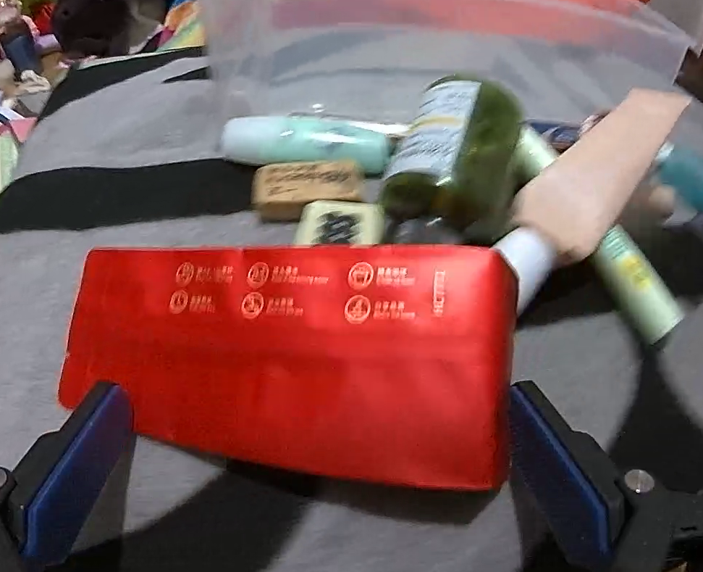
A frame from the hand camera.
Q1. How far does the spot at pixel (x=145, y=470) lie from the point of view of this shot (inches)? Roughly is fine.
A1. 4

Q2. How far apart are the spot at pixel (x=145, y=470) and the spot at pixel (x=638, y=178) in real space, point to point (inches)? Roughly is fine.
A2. 7

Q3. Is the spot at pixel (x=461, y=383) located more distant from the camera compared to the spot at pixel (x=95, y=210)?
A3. no

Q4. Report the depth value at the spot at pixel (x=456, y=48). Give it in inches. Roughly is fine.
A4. 7

